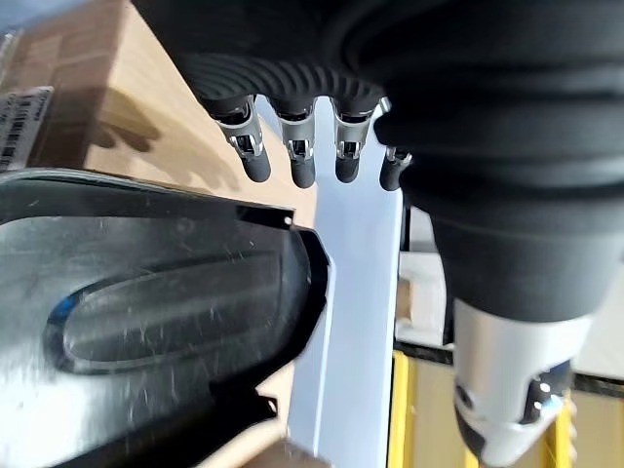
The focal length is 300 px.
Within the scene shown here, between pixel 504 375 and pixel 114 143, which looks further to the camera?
pixel 114 143

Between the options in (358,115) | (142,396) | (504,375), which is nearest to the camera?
(504,375)

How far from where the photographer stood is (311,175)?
180mm

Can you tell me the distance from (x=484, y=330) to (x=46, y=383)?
193 mm

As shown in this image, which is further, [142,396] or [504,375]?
[142,396]

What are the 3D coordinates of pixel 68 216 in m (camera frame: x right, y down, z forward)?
(-0.120, -0.017, 0.148)

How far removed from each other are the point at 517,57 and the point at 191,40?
0.222ft

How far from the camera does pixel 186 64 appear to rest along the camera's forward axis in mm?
81

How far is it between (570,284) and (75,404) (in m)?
0.21

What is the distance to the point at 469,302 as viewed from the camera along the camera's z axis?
0.07 meters

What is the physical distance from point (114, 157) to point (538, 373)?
0.20 m

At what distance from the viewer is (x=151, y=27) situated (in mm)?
70

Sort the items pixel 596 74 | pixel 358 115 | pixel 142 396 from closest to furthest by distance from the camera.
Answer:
pixel 596 74 → pixel 358 115 → pixel 142 396

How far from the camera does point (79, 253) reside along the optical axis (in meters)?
0.15

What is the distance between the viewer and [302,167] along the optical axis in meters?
0.17

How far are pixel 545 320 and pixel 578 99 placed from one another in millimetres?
40

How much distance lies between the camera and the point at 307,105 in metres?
0.13

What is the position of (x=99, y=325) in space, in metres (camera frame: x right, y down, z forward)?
(-0.118, 0.040, 0.165)

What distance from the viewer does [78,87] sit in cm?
16.7

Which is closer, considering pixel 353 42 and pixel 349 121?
pixel 353 42

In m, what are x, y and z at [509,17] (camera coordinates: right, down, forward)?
(0.025, -0.030, 0.039)

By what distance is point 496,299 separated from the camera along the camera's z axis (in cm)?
6.4
